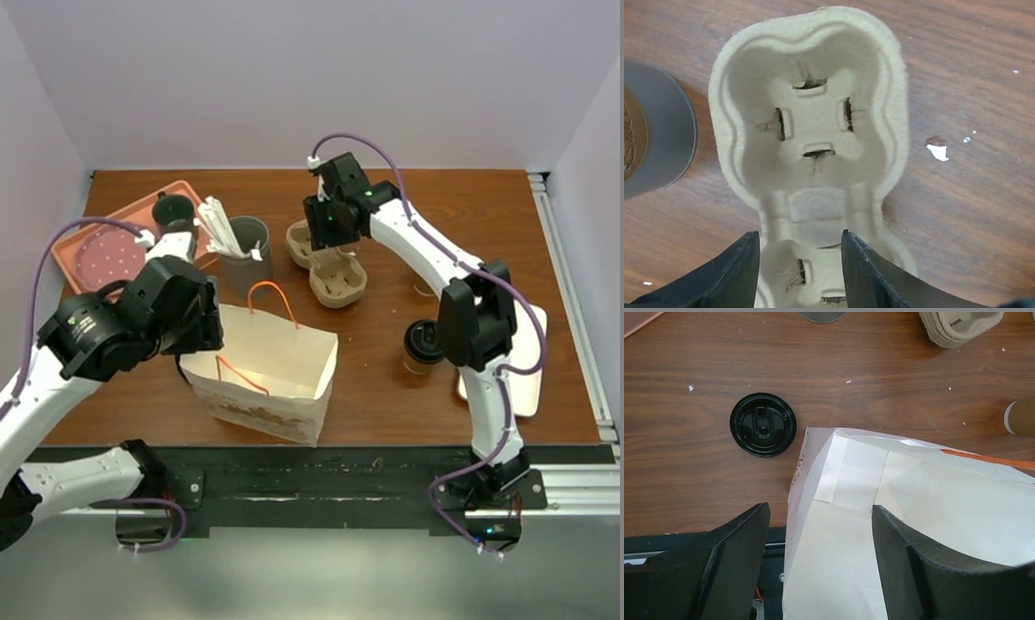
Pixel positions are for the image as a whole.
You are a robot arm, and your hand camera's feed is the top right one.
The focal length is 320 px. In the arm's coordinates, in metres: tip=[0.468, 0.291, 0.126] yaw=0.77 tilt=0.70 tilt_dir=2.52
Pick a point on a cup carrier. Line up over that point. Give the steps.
Cup carrier: pixel (812, 93)
Where the gripper would land: (809, 213)
Gap right in the image ≈ -0.002 m
Gap up in the image ≈ 0.071 m
Image right, in the arm's axes = (cos(yaw), sin(yaw)) = (cos(0.77), sin(0.77)) = (0.718, 0.696)
Image up, in the arm's axes = (-sin(yaw), cos(yaw)) = (-0.696, 0.718)
Move = gap right × image right + gap up × image up = -0.002 × (0.718, 0.696) + 0.071 × (-0.696, 0.718) = (-0.051, 0.050) m
Target = tip + move = (0.468, 0.291) + (-0.051, 0.050) = (0.417, 0.341) m
Length of the move = √((-0.051)² + 0.050²) = 0.071 m
Lined up before the move (within 0.02 m)? 0.071 ≥ 0.02, so no
